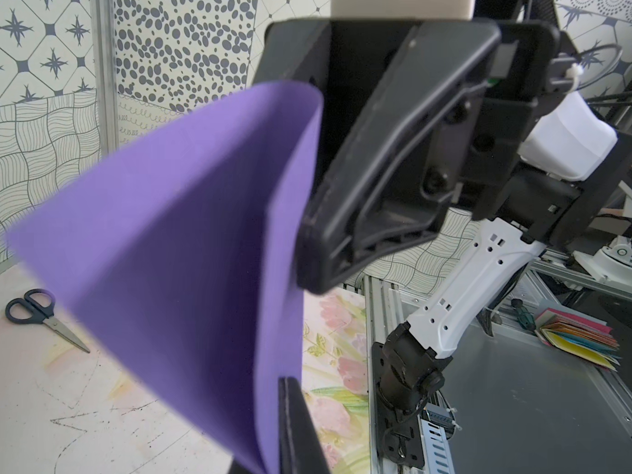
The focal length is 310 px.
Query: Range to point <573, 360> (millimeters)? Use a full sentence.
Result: Looking through the camera, point <573, 360> is about 810 mm away.
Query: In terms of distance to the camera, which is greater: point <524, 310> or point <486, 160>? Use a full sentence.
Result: In terms of distance to the camera, between point <524, 310> and point <486, 160> the larger belongs to point <524, 310>.
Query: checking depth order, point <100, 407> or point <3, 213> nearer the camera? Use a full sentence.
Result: Comparing how far point <100, 407> and point <3, 213> are from the camera, the nearer is point <100, 407>.
